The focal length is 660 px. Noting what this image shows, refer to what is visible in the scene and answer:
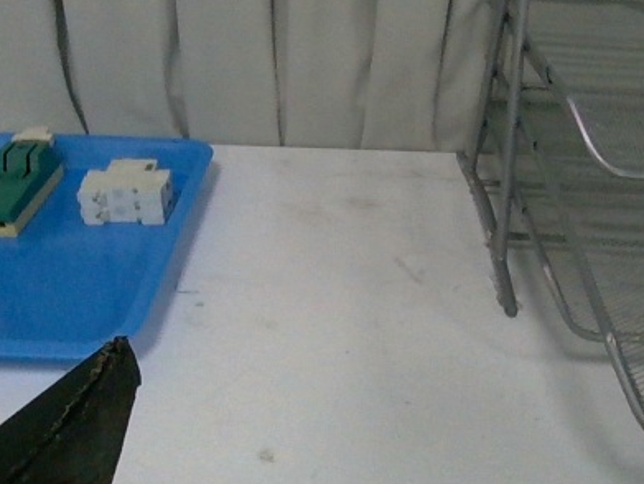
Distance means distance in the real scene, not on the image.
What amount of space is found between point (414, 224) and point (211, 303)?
8.38 inches

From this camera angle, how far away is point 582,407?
439mm

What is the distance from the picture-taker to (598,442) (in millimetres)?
416

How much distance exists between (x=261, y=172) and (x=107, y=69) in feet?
0.639

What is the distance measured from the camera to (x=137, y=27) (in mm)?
659

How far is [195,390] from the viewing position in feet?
1.460

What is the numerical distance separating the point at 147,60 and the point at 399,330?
1.298 ft

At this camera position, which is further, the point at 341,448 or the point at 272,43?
the point at 272,43

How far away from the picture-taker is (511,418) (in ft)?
1.411

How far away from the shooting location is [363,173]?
71.2cm

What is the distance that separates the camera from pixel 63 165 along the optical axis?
70.1cm

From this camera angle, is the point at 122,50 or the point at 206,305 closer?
the point at 206,305

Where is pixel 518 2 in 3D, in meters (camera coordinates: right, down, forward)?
(0.149, -0.182, 0.487)

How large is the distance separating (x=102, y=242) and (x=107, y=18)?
0.778 feet

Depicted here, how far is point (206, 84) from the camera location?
2.311 feet

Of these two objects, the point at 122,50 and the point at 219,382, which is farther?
the point at 122,50

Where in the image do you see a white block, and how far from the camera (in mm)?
(126,193), 596 mm

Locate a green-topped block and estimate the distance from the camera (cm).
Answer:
(12, 185), 61.7 cm

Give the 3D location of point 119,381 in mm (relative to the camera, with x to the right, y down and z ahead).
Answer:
(-29, 20, 95)
